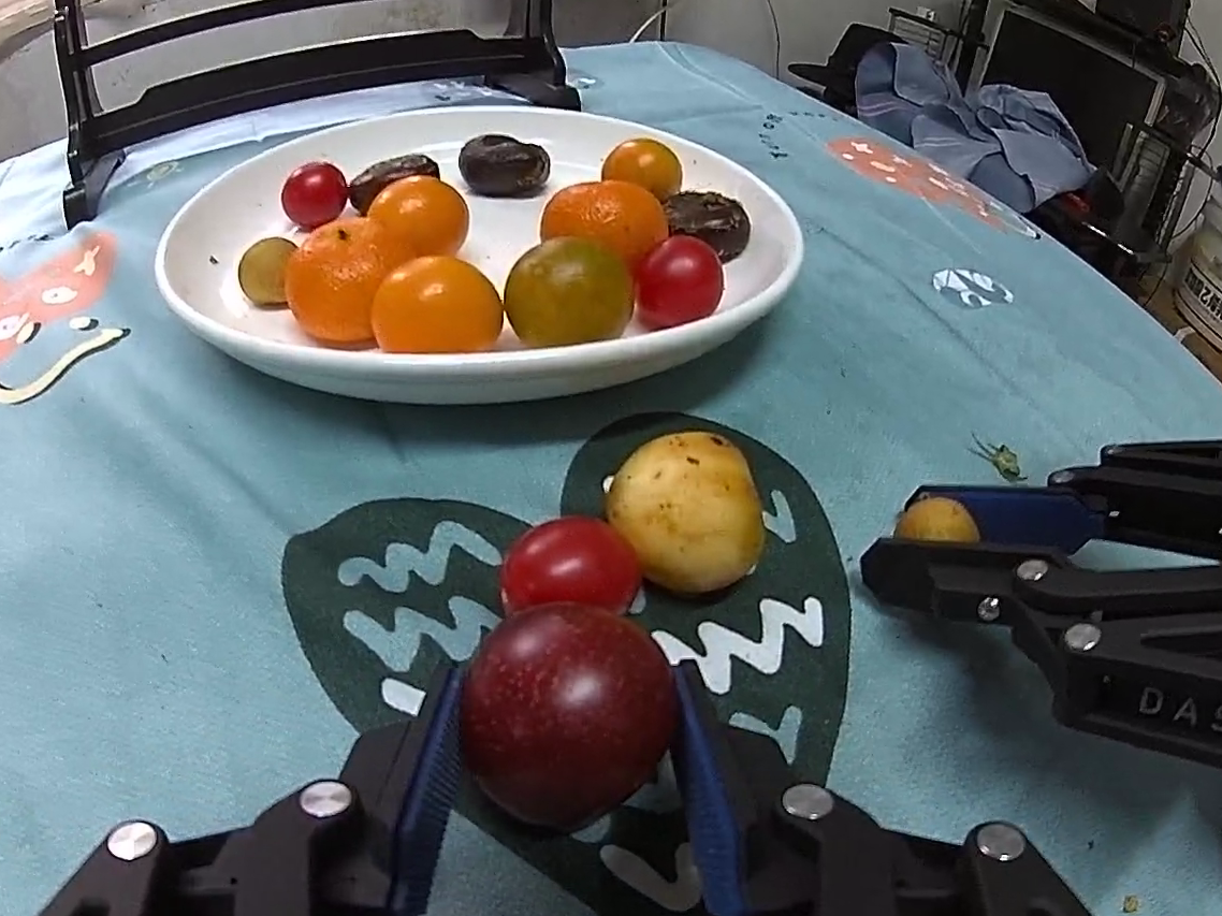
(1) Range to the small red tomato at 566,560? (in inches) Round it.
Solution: Estimated at 5 in.
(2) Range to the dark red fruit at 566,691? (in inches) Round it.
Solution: Estimated at 4 in.
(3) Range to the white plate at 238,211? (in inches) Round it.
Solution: Estimated at 10 in.
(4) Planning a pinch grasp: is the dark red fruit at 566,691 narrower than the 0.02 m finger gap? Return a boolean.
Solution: False
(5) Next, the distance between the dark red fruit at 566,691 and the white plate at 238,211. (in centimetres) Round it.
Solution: Around 27 cm, point to point.
